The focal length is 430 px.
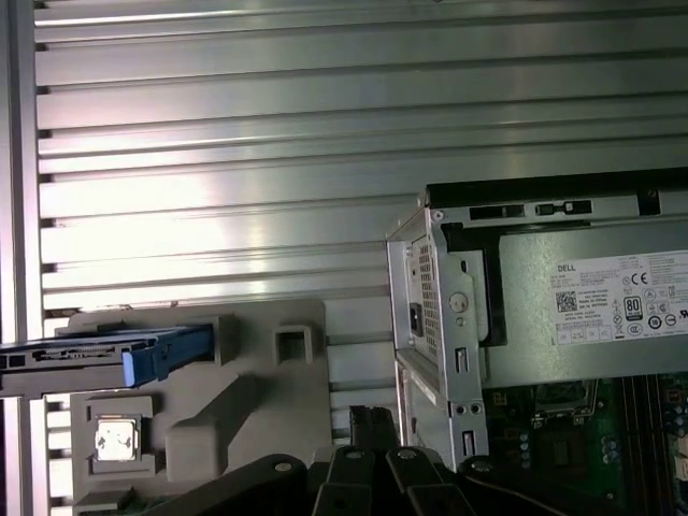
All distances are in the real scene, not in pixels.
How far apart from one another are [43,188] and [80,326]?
132mm

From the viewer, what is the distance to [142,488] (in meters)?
0.35

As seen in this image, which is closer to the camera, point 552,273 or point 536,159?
point 552,273

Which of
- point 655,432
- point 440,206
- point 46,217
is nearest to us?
point 440,206

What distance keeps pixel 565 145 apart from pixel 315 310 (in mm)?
268

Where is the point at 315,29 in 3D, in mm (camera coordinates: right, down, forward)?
(-26, -212, 383)

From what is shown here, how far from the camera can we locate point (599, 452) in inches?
13.67

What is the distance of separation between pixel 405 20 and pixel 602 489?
17.25 inches

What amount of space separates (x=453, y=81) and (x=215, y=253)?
26.2cm

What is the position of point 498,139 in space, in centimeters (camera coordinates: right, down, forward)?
(13.8, -11.2, 38.0)

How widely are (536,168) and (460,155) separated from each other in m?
0.07

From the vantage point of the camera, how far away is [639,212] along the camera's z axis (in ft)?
0.68

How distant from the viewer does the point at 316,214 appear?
37.3 centimetres

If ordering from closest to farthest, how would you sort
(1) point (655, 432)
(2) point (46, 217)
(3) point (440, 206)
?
(3) point (440, 206)
(1) point (655, 432)
(2) point (46, 217)

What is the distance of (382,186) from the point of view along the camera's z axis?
0.38 metres

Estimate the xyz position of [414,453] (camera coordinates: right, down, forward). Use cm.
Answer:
(1.9, 5.1, 11.4)

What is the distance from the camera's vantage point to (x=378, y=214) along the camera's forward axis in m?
0.37

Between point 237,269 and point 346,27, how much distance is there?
0.24 metres

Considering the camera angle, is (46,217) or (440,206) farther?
(46,217)

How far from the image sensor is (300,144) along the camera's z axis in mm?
377

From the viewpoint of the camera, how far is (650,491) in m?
0.34

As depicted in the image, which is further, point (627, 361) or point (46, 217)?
point (46, 217)

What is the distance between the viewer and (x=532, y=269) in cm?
21.3
